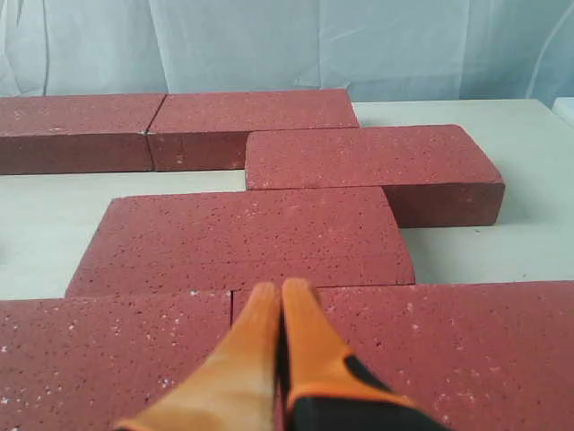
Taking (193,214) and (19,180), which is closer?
(193,214)

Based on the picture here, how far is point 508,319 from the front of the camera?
272 millimetres

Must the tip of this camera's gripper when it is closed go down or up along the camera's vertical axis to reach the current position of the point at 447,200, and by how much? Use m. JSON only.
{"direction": "up", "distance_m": 0.028}

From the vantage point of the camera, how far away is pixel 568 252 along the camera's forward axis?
39.2 cm

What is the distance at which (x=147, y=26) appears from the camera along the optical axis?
66.8cm

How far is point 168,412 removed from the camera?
0.062 meters

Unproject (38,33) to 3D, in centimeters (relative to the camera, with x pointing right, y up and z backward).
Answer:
(-38.0, 25.0, -68.4)

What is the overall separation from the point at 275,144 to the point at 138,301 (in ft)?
0.760

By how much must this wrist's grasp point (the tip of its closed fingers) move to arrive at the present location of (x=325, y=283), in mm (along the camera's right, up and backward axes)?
(27, -27, -180)

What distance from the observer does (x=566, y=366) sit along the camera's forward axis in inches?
9.64

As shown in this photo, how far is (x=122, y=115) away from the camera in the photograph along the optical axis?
1.742 ft

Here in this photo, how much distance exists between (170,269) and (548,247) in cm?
32.6

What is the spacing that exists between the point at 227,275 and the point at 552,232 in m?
0.308

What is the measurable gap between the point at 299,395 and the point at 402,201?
1.159 ft

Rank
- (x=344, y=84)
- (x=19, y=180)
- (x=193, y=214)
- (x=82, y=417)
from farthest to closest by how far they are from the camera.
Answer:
(x=344, y=84), (x=19, y=180), (x=193, y=214), (x=82, y=417)

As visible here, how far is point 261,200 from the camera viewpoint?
0.381 meters

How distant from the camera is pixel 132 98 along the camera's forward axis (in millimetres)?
575

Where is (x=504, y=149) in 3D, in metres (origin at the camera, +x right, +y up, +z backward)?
(0.267, 0.058, -0.546)

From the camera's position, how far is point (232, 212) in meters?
0.368

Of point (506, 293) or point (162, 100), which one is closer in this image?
point (506, 293)

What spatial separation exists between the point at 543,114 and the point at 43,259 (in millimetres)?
641

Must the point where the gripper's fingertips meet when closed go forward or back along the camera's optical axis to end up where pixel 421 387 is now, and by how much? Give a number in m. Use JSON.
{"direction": "forward", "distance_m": 0.117}

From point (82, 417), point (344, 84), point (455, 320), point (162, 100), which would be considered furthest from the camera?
point (344, 84)

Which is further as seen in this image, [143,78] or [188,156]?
[143,78]

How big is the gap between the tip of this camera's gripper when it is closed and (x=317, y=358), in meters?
0.042

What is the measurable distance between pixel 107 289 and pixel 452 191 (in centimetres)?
29.6

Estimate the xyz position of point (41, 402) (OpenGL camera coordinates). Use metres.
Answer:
(-0.128, -0.108, -0.234)
